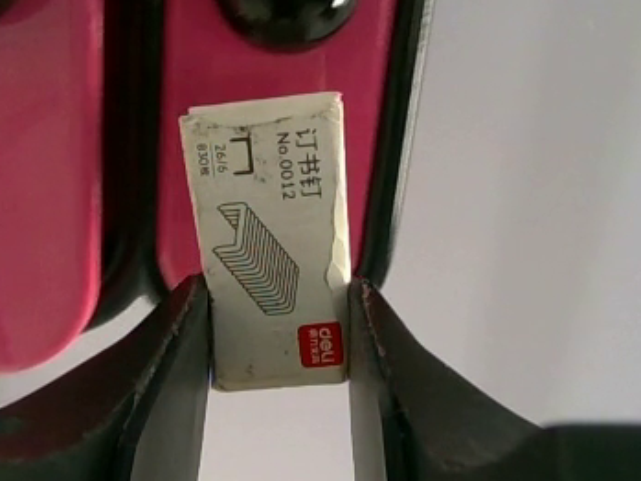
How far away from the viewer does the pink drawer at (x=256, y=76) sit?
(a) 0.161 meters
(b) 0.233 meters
a
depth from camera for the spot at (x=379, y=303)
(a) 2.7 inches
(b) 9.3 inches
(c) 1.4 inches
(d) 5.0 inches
d
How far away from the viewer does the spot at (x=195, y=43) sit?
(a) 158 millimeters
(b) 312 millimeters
a
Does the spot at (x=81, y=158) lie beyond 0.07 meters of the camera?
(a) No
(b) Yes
b
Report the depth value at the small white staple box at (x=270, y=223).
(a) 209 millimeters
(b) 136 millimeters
b
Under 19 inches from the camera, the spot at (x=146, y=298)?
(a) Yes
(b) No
a
